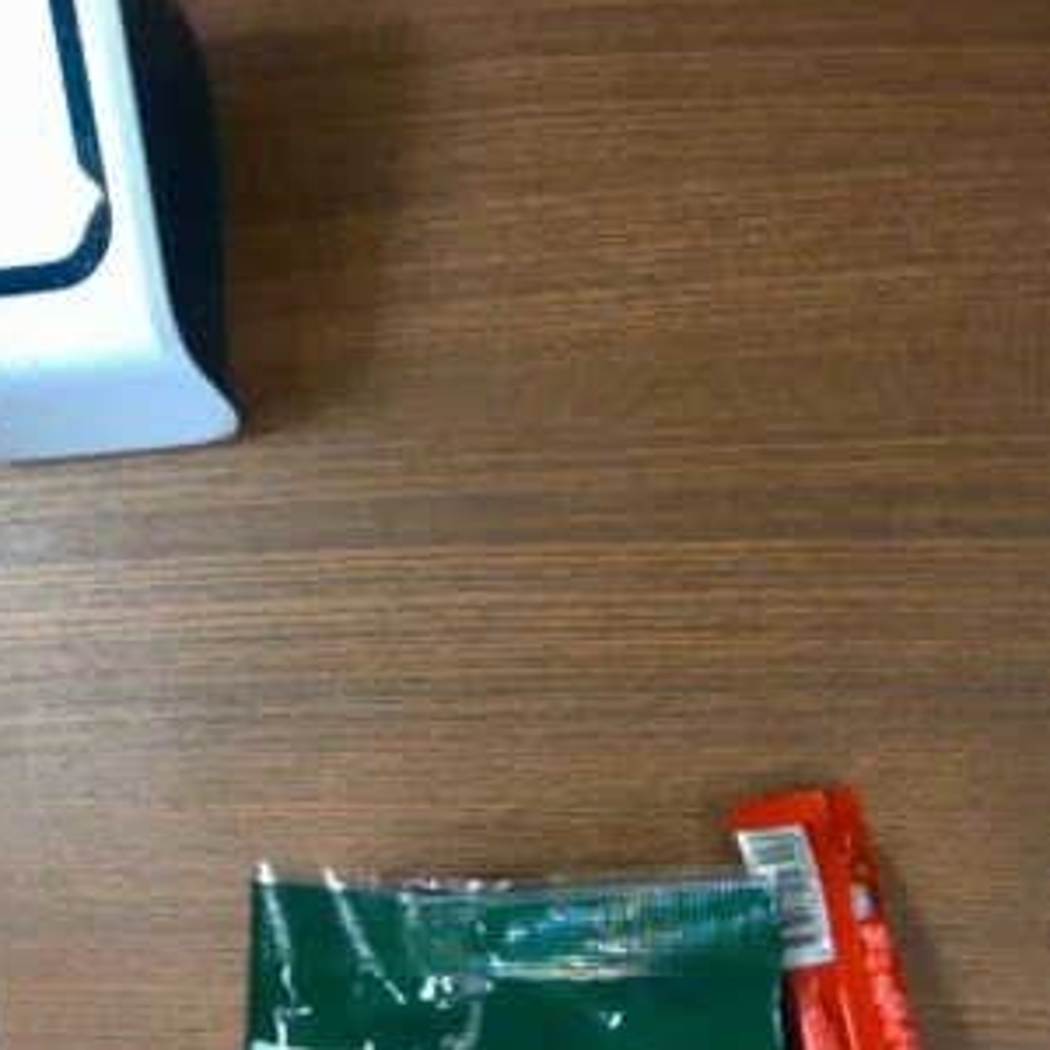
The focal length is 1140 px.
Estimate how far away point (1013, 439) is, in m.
0.282
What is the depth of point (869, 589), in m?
0.284
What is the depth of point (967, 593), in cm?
28.0
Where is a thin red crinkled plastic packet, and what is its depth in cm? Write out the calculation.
Location: (803, 831)
Edges: (795, 1030), (906, 1000)
Span in the image = √((906 − 795)² + (1030 − 1000)²) = 115 px
Physical span ≈ 2.7 cm
Depth = focal length × physical span ÷ span in the image = 1140 × 2.7 ÷ 115 = 26.8 cm
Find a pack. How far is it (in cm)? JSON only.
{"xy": [516, 1034], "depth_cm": 26.0}
